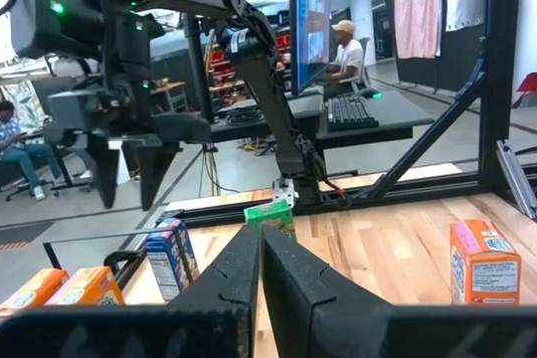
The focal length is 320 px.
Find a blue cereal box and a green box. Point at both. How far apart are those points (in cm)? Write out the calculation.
Blue cereal box: pixel (163, 249), depth ≈ 51.0 cm
Green box: pixel (271, 214), depth ≈ 51.1 cm
Gap across the image ≈ 18.0 cm
Depth gap = 51.1 − 51.0 = 0.1 cm
Distance = √(gap across the image² + depth gap²) = √(18.0² + 0.1²) = 18.0 cm
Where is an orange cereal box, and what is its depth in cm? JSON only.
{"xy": [90, 288], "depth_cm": 34.0}
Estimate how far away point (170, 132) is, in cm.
31.5
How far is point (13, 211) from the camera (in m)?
4.131
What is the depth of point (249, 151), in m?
4.220
